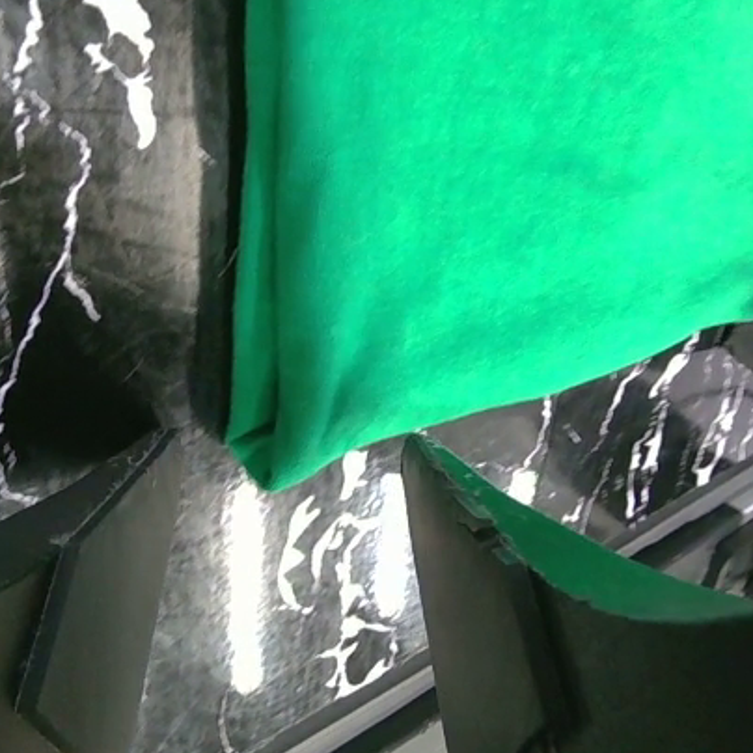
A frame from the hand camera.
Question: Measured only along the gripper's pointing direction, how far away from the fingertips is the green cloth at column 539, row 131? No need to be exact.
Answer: Approx. 6 centimetres.

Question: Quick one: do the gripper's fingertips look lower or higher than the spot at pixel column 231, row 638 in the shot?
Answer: The gripper's fingertips are higher in the shot.

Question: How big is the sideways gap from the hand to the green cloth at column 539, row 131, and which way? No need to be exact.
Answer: Something like 6 centimetres to the right.

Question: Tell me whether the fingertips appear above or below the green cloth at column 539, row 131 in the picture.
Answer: The fingertips appear below the green cloth at column 539, row 131 in the picture.

